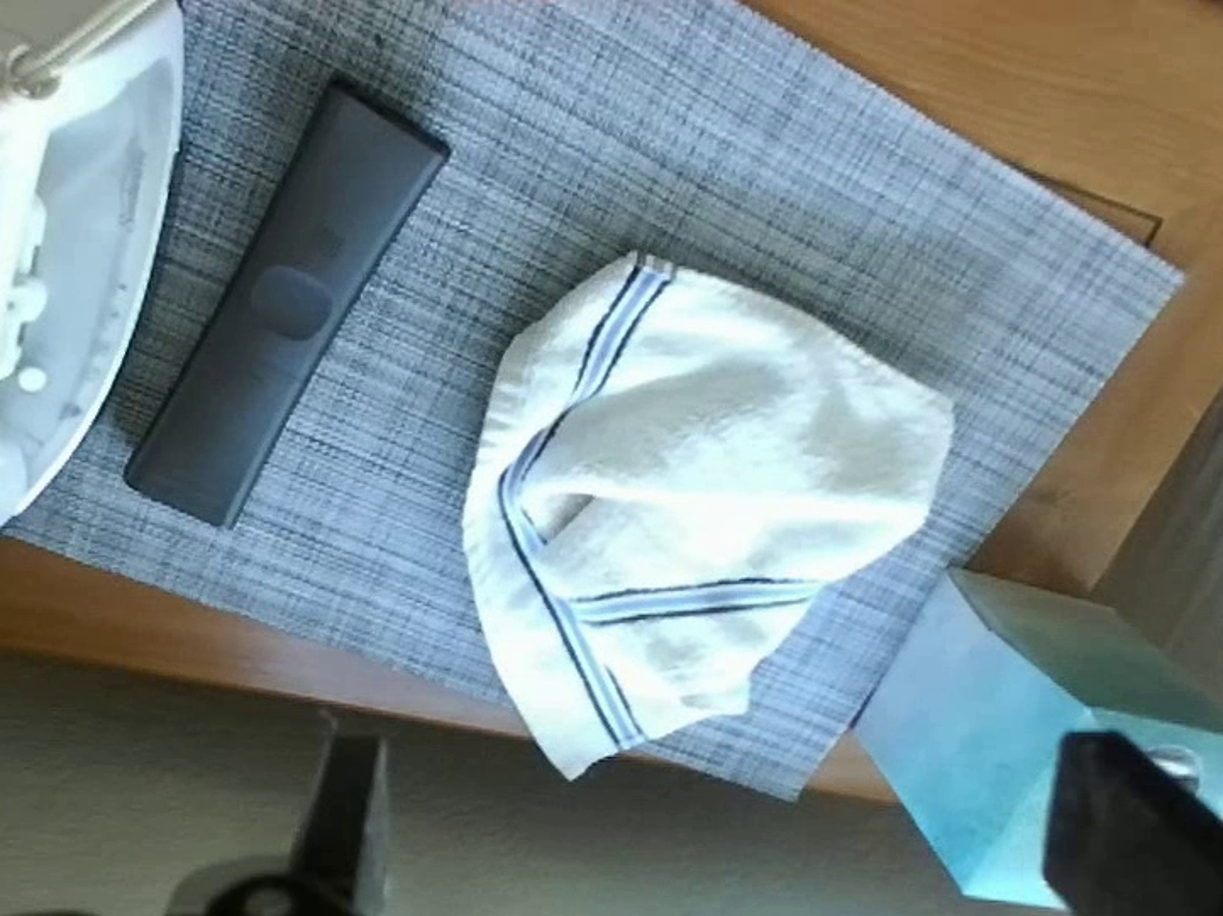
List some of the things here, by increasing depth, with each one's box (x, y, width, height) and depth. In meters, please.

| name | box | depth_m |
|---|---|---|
| dark gray remote control | [124, 81, 325, 447] | 0.472 |
| gray woven placemat | [8, 0, 1169, 796] | 0.512 |
| white striped cloth | [462, 254, 490, 523] | 0.559 |

